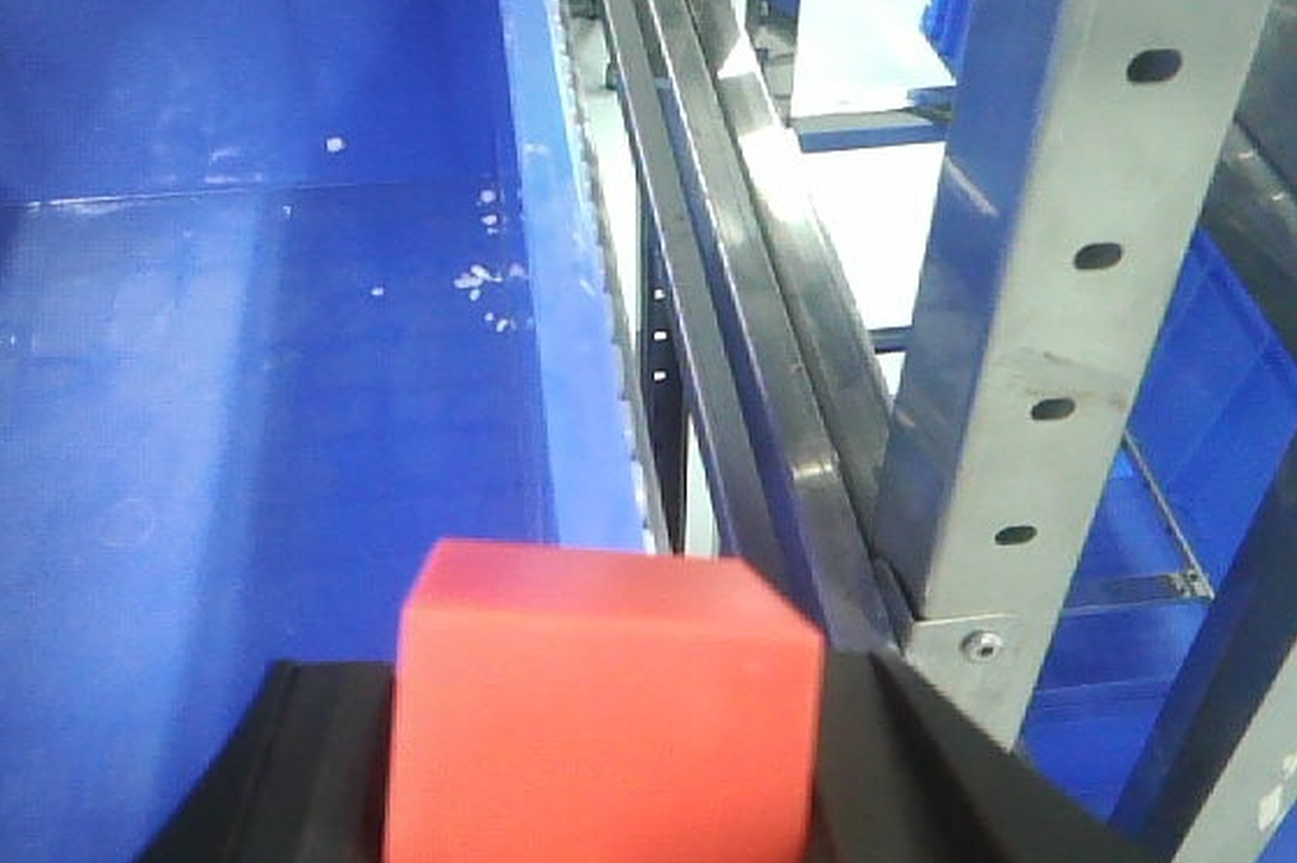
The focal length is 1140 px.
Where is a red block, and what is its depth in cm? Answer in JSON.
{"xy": [604, 750], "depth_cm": 8.9}
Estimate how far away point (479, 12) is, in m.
0.545
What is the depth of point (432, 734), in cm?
8.8
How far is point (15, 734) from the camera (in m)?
0.395
